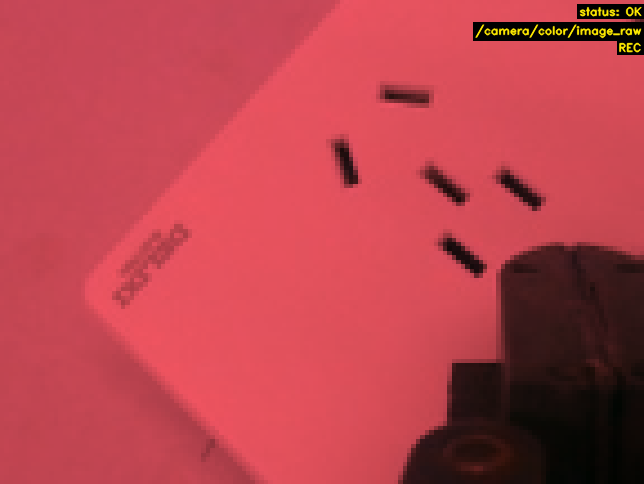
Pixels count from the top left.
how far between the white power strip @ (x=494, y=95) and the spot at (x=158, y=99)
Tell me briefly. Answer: Somewhere around 7.3 cm.
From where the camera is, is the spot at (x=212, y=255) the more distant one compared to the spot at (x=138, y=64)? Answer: no
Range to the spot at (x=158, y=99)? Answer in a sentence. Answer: It's about 17.1 cm away.
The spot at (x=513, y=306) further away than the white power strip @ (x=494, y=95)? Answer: no
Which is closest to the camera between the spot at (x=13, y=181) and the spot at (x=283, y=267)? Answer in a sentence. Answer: The nearer one is the spot at (x=283, y=267).
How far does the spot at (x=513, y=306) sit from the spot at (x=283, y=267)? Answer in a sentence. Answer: The distance is about 5.0 cm.
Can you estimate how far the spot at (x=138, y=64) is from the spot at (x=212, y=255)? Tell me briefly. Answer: Looks like 5.9 cm.
